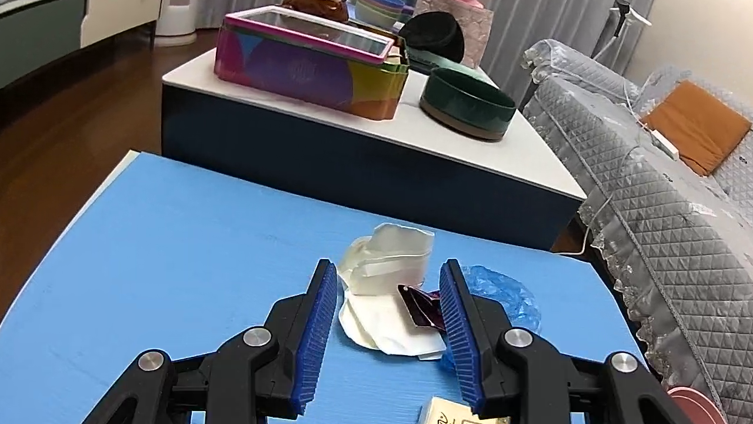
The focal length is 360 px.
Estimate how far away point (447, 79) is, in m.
0.57
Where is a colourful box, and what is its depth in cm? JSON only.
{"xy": [309, 66], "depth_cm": 40.3}
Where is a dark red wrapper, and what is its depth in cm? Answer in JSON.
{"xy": [423, 307], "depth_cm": 32.7}
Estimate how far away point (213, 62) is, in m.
0.45
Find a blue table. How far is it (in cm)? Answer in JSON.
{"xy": [156, 266], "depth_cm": 27.5}
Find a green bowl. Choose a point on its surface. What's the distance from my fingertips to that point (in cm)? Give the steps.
Where the fingertips would meet: pixel (390, 273), depth ~ 13.1 cm
Green bowl: pixel (467, 101), depth ~ 48.0 cm
Ahead = object depth - fingertip depth = 48.0 - 13.1 = 34.9 cm
Right of the fingertips ~ 10.5 cm
Down from the fingertips ~ -14.0 cm
Distance = sqrt(ahead**2 + right**2 + down**2) = sqrt(34.9**2 + 10.5**2 + (-14.0)**2) = 39.0 cm
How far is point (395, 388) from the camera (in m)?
0.26
